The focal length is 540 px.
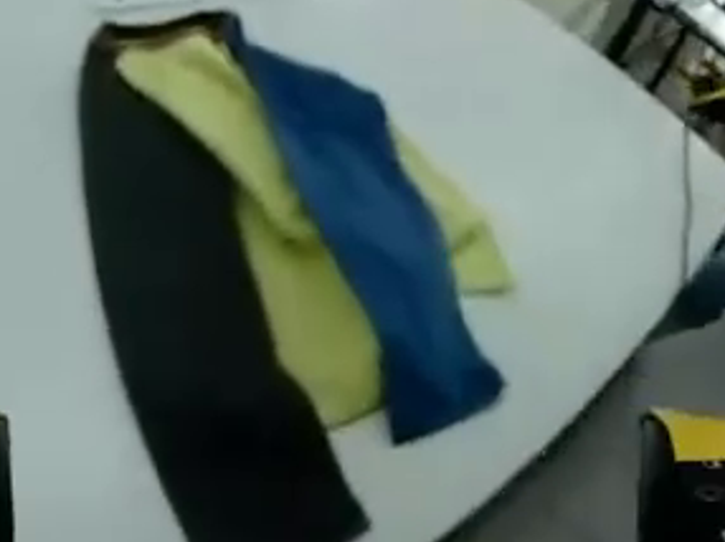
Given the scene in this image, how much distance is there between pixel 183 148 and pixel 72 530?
0.892 ft

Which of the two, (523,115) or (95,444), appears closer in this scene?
(95,444)

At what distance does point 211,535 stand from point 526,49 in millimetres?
732

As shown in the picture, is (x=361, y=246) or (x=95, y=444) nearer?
(x=95, y=444)

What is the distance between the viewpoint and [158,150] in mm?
366

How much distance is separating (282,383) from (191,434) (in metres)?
0.059

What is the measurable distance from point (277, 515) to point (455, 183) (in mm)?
315

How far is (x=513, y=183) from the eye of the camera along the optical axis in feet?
1.606

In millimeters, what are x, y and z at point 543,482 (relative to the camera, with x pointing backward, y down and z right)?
(-325, 143, 121)

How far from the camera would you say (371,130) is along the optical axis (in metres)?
0.449

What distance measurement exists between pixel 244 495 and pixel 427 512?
0.329 feet

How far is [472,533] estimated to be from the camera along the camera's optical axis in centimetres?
29.6

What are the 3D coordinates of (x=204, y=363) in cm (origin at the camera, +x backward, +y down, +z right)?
(-28.3, 5.2, -8.5)

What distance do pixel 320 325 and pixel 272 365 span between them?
44mm

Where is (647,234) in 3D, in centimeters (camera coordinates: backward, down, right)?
(-50.7, -2.9, 29.9)

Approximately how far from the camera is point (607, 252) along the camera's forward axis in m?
0.467

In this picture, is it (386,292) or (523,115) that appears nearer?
(386,292)

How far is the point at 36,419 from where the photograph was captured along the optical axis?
24.2 cm

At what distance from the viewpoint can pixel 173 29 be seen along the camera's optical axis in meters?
0.470

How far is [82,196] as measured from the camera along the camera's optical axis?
13.35 inches

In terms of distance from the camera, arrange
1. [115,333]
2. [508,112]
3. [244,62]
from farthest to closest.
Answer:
[508,112] > [244,62] > [115,333]

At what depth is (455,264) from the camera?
0.398 metres

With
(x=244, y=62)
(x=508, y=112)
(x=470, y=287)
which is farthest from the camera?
(x=508, y=112)
